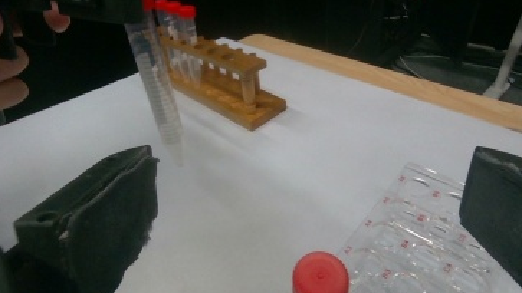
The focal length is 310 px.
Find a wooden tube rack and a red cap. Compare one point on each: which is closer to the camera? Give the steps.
Wooden tube rack: pixel (227, 92), depth: about 45.7 cm
Red cap: pixel (321, 280), depth: about 11.2 cm
Depths: 11.2 < 45.7
Answer: red cap
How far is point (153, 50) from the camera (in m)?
0.18
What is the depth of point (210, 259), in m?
0.26
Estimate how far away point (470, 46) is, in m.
1.92
